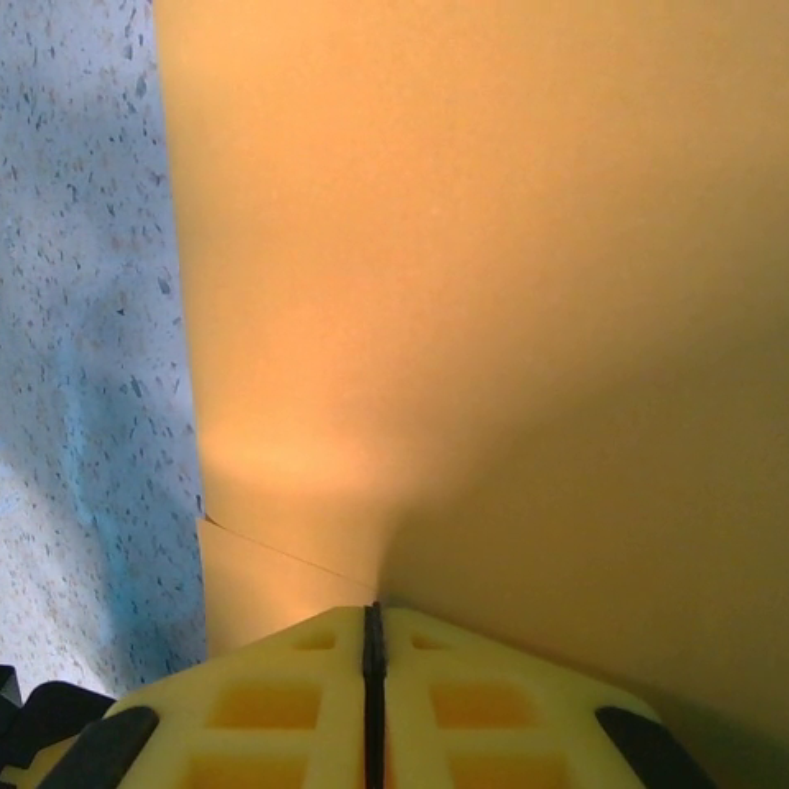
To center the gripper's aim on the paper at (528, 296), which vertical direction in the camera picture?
up

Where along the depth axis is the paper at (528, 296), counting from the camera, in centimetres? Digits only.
6.9

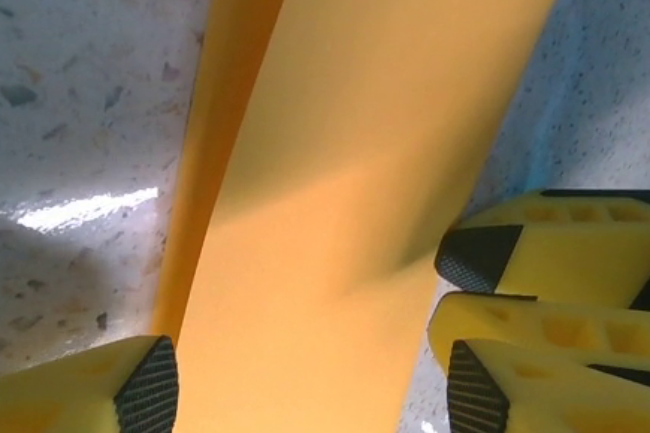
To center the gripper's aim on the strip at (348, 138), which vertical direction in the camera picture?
up

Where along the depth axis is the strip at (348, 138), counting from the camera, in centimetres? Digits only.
11.9

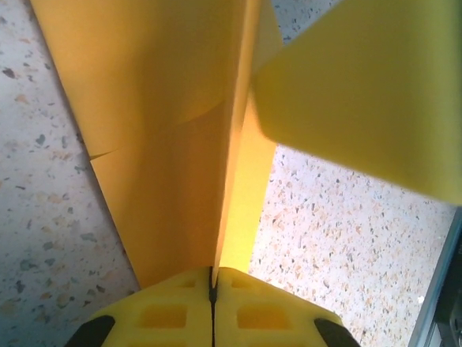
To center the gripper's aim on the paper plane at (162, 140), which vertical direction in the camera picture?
up

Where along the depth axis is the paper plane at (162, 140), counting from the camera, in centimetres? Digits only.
9.5

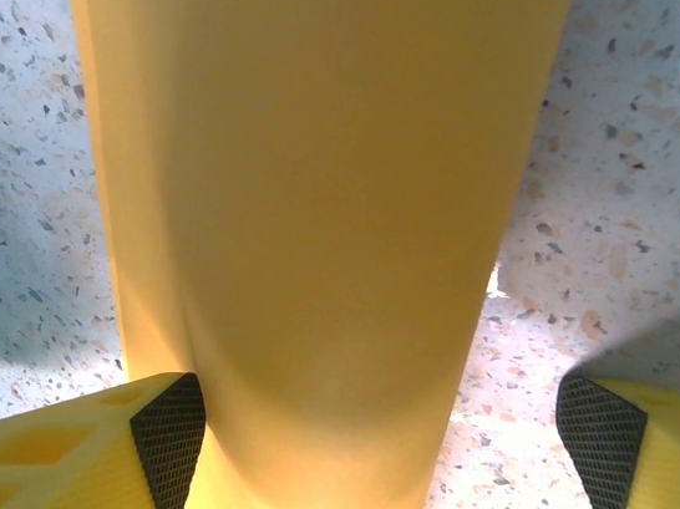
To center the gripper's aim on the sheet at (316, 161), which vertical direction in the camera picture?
up

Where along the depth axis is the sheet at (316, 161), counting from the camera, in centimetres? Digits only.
8.2

